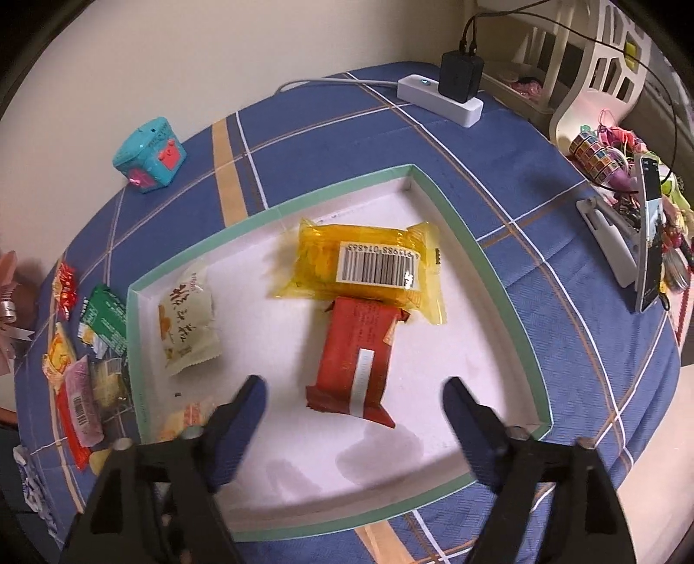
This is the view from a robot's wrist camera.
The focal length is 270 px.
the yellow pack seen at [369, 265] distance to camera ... 156 mm.
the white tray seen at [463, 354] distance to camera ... 175 mm.
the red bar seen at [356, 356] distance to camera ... 157 mm.
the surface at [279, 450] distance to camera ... 165 mm.
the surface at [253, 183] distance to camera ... 250 mm.
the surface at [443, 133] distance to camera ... 256 mm.
